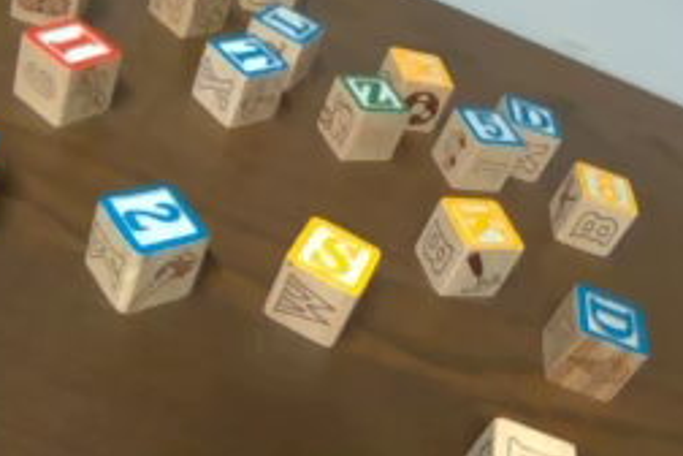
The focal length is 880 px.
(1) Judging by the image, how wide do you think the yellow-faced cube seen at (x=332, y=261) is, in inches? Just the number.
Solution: 1.1
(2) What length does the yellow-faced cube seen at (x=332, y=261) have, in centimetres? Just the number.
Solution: 4.1
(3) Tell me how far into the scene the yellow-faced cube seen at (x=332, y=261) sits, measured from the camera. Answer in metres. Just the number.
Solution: 0.319
